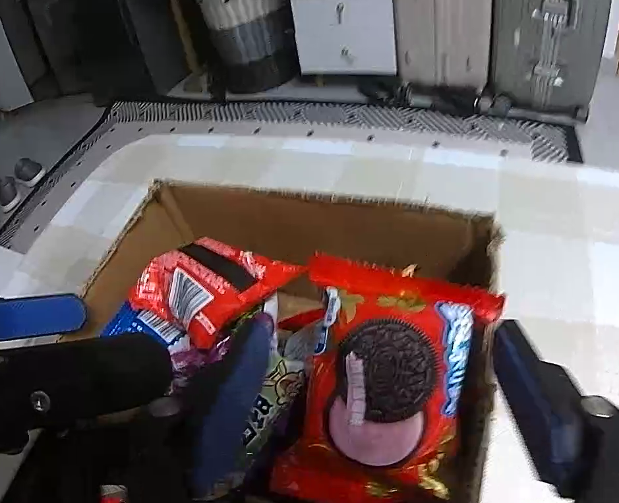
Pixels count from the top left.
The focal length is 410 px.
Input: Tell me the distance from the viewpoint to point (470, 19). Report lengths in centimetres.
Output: Approx. 101.6 cm
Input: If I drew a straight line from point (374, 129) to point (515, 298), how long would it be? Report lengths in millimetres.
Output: Approx. 1106 mm
